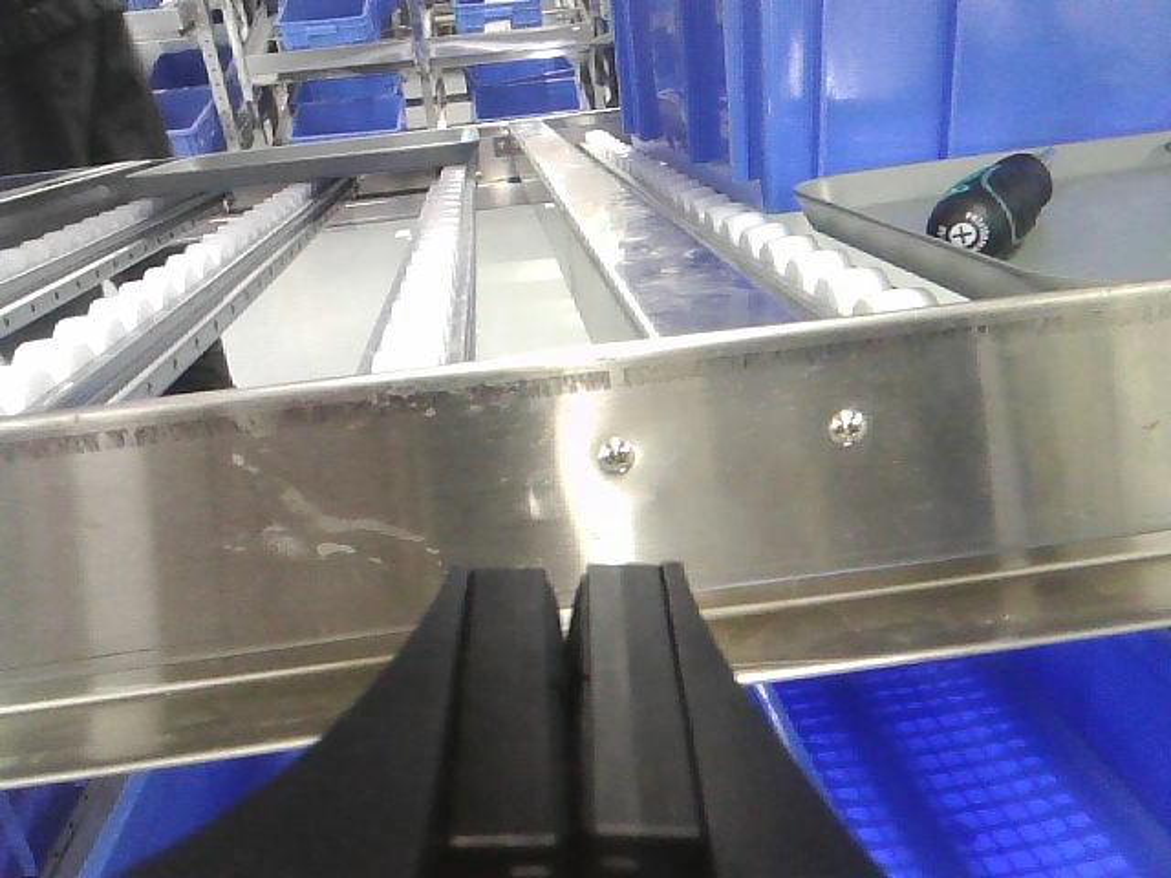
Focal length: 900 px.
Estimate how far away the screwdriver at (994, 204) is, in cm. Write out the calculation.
True span ≈ 2.9 cm
Opposite edges: (967, 177), (1024, 234)
Span in the image = √((1024 - 967)² + (234 - 177)²) = 81 px
Depth = focal length × true span / span in the image = 900 × 2.9 / 81 = 32.2 cm
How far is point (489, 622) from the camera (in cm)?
9.9
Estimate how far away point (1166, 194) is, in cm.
40.9
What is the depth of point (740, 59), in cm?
46.1
